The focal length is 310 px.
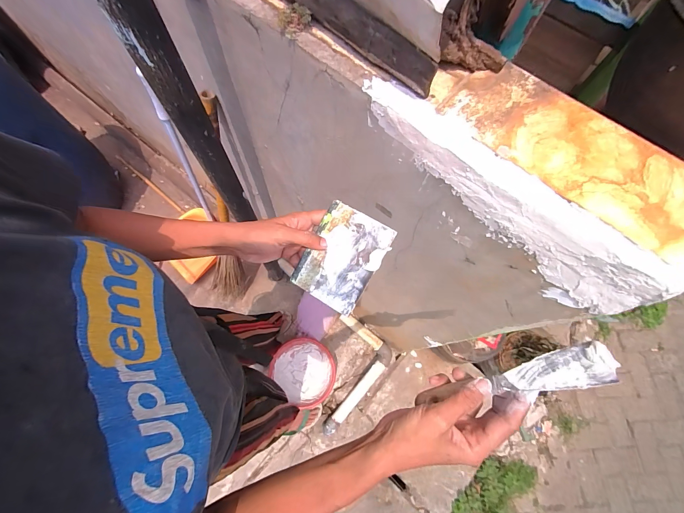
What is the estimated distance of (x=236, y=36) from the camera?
415 mm

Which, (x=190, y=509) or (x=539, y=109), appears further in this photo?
(x=539, y=109)

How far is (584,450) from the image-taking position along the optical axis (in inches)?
52.21

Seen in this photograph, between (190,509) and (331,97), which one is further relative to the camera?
(331,97)

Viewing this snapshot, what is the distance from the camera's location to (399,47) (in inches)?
12.23

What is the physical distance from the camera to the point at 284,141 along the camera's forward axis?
0.562 m

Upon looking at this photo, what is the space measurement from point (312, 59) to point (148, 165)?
4.591 feet

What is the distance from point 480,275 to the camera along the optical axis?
471mm

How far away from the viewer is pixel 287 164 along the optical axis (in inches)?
24.75

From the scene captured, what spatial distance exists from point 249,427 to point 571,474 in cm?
146.6

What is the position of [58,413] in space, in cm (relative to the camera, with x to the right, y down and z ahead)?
(-15.7, 8.7, 17.0)

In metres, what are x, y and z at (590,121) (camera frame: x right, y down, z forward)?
(0.274, -0.149, 0.339)

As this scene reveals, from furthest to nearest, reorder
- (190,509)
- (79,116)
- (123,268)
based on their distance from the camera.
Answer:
(79,116) > (123,268) > (190,509)

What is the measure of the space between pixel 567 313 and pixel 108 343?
1.651ft

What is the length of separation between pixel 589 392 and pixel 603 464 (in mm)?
281

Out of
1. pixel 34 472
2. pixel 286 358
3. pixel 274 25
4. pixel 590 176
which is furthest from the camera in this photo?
pixel 286 358

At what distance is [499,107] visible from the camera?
1.123 ft

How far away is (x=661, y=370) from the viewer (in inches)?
56.30

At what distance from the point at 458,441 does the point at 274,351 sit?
39.14 inches

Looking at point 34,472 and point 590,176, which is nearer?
point 34,472

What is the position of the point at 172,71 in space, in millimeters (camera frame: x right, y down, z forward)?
(-215, -236, 390)

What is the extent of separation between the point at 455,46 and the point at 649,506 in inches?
74.09

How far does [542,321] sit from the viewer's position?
0.458 metres
